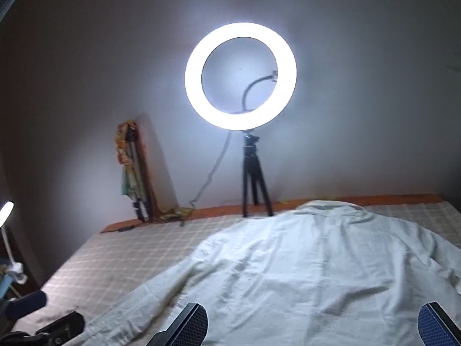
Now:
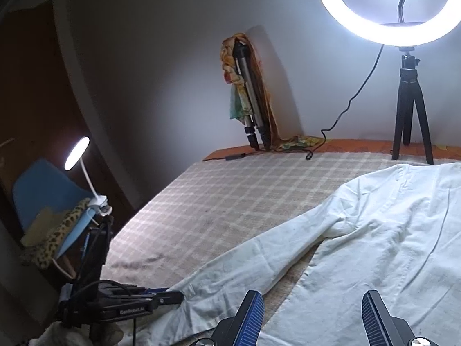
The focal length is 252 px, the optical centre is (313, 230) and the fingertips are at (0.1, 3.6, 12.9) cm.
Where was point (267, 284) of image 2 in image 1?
[156, 308]
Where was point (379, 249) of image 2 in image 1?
[225, 275]
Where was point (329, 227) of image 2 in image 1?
[193, 268]
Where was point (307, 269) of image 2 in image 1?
[181, 296]
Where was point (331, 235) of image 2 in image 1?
[195, 273]
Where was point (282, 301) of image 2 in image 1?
[166, 319]
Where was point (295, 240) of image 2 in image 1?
[171, 280]
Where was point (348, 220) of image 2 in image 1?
[206, 262]
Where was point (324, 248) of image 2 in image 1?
[191, 282]
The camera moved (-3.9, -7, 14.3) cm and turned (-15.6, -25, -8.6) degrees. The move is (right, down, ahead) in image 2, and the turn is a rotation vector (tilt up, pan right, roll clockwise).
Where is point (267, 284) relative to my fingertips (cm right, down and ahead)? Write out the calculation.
In image 1: (156, 308)
Lens distortion: too large to triangulate
Depth: about 28.8 cm
Right of the camera: about -5.4 cm
Down from the camera: about 6.3 cm
From the fingertips = (right, down, depth) - fingertips = (-5.4, 6.3, 28.8) - (0.1, 3.6, 12.9) = (-5.5, 2.7, 15.9) cm
Is that point where the fingertips would close? no
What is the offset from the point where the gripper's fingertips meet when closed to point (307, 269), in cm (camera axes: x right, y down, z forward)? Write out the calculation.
In image 1: (181, 296)
Lens distortion: too large to triangulate
Depth: about 30.4 cm
Right of the camera = (x - centre x) * depth / focal length = (307 - 313) * 30.4 / 252 = -0.7 cm
Down from the camera = (y - centre y) * depth / focal length = (269 - 230) * 30.4 / 252 = 4.7 cm
From the fingertips = (right, down, depth) - fingertips = (-0.7, 4.7, 30.4) - (0.1, 3.6, 12.9) = (-0.8, 1.1, 17.5) cm
Is that point where the fingertips would close? no
